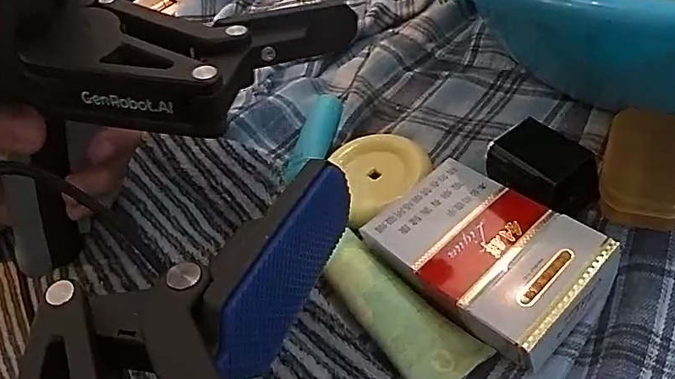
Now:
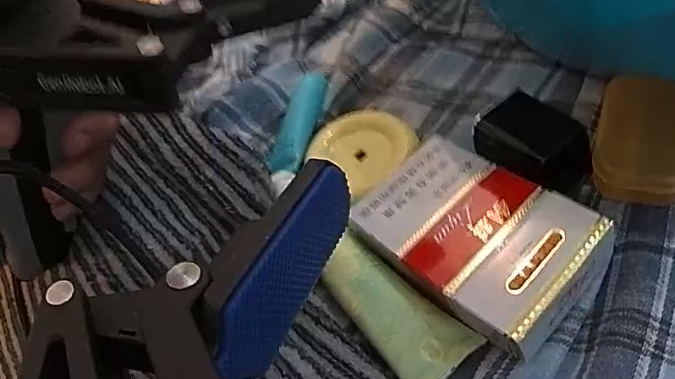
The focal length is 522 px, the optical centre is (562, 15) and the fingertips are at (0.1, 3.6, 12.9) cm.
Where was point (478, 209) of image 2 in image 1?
[491, 229]
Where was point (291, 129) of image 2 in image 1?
[306, 147]
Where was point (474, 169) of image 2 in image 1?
[487, 191]
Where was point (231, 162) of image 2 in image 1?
[249, 175]
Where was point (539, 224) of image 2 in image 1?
[549, 244]
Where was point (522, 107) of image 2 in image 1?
[532, 134]
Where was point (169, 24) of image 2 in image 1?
[217, 49]
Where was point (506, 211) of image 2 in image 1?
[518, 230]
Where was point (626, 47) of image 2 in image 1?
[632, 81]
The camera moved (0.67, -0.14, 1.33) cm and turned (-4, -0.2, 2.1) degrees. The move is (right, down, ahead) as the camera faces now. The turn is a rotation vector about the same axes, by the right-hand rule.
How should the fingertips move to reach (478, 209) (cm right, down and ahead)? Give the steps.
In image 1: (491, 229)
Lens distortion: noticeable, but triangulation still works here
With the camera's turn undone = (491, 229) rotated by (4, 0.2, -2.1) degrees = (502, 190)
Parallax in x = 502 - 478 = 24 px
Pixels from centre = 502 - 562 = -60 px
Depth = (focal length * move right - pixels from centre * move ahead) / parallax = (522 * 0.67 - (-60) * 1.33) / 24 = (349.74 - (-79.8)) / 24 = 429.54 / 24 = 17.9 cm
Right of the camera ≈ -3.0 cm
Down from the camera ≈ 7.1 cm
From the fingertips = (right, down, depth) - fingertips = (-3.0, 7.1, 17.9) - (0.1, 3.6, 12.9) = (-3.1, 3.5, 5.0) cm
Between the fingers? no
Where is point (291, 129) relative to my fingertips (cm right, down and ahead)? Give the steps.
In image 1: (306, 147)
Lens distortion: too large to triangulate
Depth by eye ≈ 22.6 cm
Right of the camera ≈ -13.3 cm
Down from the camera ≈ 5.6 cm
From the fingertips = (right, down, depth) - fingertips = (-13.3, 5.6, 22.6) - (0.1, 3.6, 12.9) = (-13.4, 2.0, 9.7) cm
Between the fingers? no
